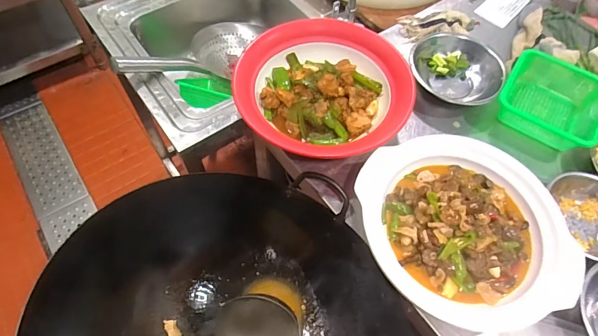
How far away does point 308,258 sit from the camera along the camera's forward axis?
1.958 feet

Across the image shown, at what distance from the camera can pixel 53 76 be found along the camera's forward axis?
1849mm

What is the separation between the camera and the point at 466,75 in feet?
2.46

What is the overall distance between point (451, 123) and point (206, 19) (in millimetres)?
738

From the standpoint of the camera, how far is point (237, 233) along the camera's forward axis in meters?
0.59

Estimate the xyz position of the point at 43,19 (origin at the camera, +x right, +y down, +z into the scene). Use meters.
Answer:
(-1.233, -0.718, 1.772)

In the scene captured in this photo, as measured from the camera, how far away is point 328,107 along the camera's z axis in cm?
62.4

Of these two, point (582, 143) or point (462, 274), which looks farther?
point (582, 143)

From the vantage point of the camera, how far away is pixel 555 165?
0.67 metres

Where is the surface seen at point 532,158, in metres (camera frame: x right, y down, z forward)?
(0.436, -0.018, 0.688)

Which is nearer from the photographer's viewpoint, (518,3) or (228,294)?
(228,294)

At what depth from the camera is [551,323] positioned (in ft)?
1.72

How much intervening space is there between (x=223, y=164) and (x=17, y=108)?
1.06 meters

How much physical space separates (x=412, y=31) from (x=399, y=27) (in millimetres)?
37

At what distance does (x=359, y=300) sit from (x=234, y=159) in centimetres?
116.8

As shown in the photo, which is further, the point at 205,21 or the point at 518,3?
the point at 205,21

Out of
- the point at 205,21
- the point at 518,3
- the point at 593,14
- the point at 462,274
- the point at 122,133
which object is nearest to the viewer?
the point at 462,274

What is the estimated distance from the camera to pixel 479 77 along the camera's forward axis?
0.73m

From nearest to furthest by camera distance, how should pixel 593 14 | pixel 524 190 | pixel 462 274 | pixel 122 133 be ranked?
pixel 462 274 < pixel 524 190 < pixel 122 133 < pixel 593 14

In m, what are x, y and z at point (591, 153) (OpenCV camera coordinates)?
(0.514, -0.026, 0.646)

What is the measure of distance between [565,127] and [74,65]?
2.10m

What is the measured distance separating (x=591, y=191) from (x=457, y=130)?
0.23m

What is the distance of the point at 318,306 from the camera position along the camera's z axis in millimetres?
568
